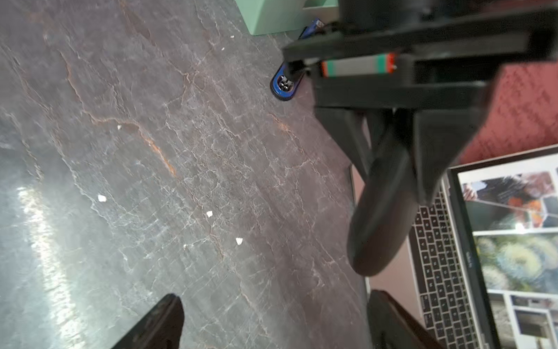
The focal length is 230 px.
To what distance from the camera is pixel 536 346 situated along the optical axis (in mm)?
349

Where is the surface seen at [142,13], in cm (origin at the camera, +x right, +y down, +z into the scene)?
(-19.1, -20.9, 32.1)

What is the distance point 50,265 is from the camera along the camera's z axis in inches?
8.74

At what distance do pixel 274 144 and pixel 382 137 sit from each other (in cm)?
21.3

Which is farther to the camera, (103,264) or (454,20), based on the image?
(103,264)

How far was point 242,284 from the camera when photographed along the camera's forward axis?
0.923ft

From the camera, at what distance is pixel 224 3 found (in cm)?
37.6

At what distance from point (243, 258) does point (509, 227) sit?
0.420 meters

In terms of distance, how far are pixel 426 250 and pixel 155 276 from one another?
0.396 m

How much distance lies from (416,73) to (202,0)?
1.279 ft

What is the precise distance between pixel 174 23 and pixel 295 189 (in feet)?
0.929

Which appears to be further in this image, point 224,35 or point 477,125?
point 224,35

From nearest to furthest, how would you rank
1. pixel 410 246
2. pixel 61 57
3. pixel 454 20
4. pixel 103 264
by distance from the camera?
1. pixel 454 20
2. pixel 103 264
3. pixel 61 57
4. pixel 410 246

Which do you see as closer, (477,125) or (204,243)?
(477,125)

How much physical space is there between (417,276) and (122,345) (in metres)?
0.408

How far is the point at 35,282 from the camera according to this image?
21.5 cm

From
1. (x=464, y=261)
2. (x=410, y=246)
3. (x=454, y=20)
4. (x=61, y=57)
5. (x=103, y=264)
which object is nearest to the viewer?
(x=454, y=20)

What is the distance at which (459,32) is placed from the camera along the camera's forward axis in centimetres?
7.4

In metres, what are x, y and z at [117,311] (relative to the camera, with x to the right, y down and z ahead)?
(-0.162, 0.128, 0.233)

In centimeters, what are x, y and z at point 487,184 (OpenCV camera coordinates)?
(35.2, 1.6, 40.7)

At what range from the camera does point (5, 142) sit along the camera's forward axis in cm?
23.2

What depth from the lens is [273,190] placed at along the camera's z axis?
324 mm

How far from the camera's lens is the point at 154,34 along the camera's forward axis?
0.320 metres
